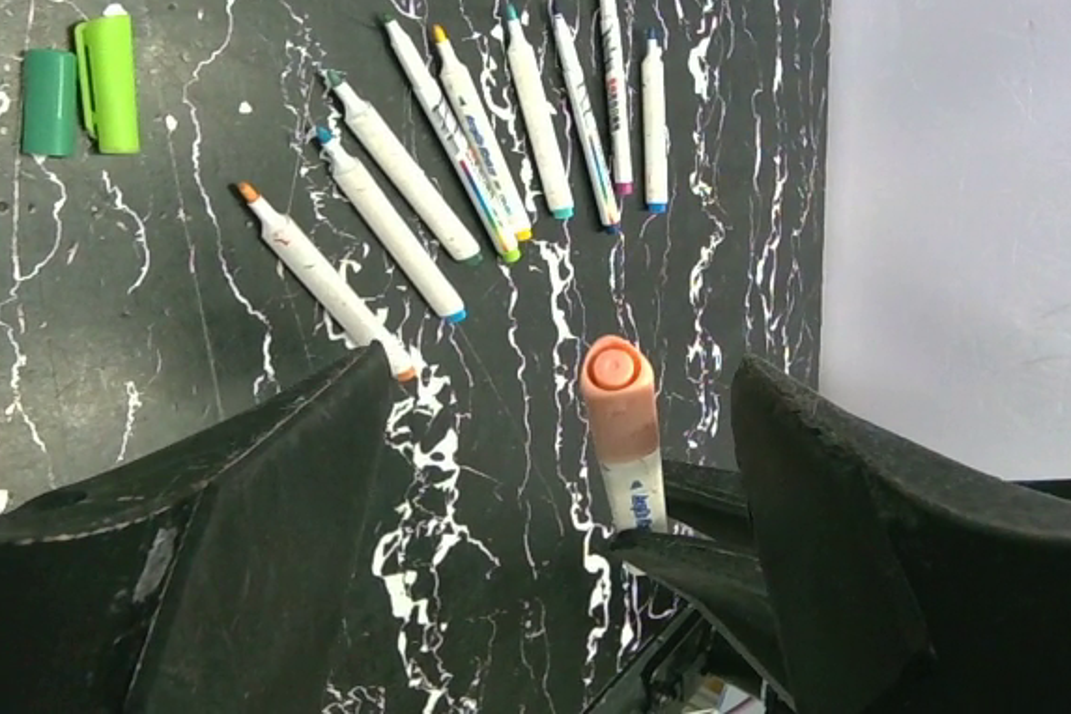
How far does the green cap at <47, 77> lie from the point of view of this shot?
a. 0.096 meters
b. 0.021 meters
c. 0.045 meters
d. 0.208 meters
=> d
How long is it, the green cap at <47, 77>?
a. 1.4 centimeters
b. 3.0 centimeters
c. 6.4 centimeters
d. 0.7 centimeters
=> b
